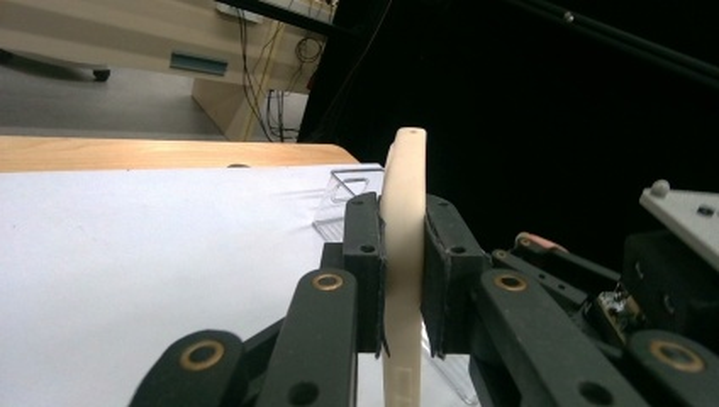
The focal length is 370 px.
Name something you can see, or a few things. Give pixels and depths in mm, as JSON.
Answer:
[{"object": "case", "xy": [404, 255], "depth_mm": 92}]

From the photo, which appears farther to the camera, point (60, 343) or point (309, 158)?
point (309, 158)

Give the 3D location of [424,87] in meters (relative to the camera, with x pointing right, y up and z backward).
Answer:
(0.225, 0.406, -1.284)

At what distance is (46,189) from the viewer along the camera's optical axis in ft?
1.046

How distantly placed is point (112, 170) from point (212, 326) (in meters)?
0.211

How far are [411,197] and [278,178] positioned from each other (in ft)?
1.351

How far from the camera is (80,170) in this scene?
1.158 ft

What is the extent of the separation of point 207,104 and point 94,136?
611mm

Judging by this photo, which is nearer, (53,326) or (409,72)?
(53,326)

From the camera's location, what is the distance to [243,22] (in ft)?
4.549

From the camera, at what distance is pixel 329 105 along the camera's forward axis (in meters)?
1.518

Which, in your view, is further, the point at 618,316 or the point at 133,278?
the point at 133,278

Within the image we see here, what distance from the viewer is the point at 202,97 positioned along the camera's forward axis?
6.321 ft

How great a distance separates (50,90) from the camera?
1.516 m

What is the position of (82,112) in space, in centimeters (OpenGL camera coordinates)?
(-113.1, 37.0, -148.4)

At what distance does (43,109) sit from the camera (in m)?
1.397

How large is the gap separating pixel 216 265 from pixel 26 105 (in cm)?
159.8

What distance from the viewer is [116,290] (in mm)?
268
